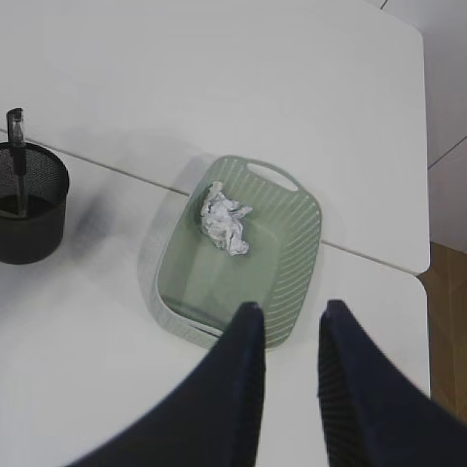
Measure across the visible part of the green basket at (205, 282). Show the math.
Real size ≈ 21.9 cm
Edges: (206, 346), (277, 167)
Size in the image = √((277 − 206)² + (346 − 167)²) = 193 px
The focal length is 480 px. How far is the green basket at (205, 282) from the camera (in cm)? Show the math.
Distance = focal length × real size / size in the image = 480 × 21.9 / 193 = 54.5 cm
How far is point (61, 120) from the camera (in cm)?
59.1
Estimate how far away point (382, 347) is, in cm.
62.6
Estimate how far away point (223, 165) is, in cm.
56.6
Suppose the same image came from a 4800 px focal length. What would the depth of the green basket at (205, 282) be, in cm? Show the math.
Distance = focal length × real size / size in the image = 4800 × 21.9 / 193 = 544.7 cm
